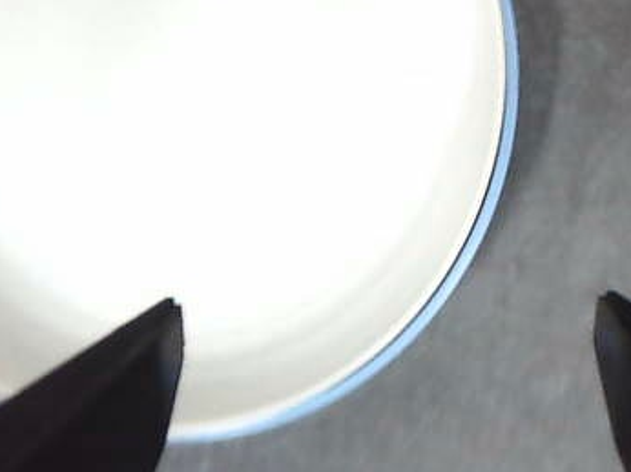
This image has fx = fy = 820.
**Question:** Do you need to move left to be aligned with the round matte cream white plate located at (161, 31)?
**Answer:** yes

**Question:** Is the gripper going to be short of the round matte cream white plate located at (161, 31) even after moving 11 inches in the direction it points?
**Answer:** no

